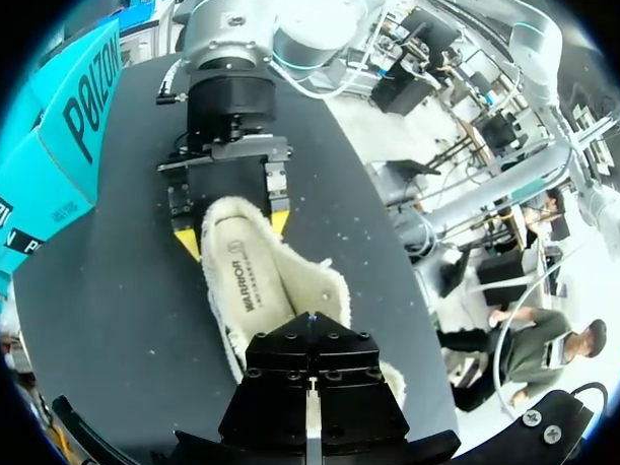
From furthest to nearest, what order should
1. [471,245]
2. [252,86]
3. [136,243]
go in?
[471,245], [136,243], [252,86]

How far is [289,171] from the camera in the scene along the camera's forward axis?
286 millimetres

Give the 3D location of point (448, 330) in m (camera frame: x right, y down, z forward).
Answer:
(1.046, 0.736, 1.255)

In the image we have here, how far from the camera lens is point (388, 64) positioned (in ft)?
5.570

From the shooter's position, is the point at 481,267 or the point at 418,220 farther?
the point at 481,267

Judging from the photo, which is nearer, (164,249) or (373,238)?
(164,249)

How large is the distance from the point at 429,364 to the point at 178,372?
36.5 centimetres

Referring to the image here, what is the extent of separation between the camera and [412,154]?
1.777m

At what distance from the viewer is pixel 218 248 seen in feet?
0.651

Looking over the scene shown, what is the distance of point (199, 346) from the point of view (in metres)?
0.178

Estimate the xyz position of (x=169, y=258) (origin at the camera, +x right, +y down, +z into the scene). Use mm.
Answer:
(-152, 27, 196)

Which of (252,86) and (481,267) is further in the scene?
(481,267)

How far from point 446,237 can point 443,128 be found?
2.576m

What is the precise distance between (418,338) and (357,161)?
30.6cm

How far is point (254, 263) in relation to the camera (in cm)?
20.7

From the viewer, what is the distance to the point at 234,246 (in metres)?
0.206

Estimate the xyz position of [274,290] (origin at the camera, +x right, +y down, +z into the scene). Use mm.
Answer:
(-35, 57, 204)

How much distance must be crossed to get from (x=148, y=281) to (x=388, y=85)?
231.6cm

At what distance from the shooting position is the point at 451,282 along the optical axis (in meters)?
0.853

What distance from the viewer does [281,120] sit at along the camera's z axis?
12.39 inches

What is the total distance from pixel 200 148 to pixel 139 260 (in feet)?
0.455

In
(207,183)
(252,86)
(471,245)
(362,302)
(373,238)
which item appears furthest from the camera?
(471,245)

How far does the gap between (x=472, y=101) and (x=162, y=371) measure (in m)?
4.897
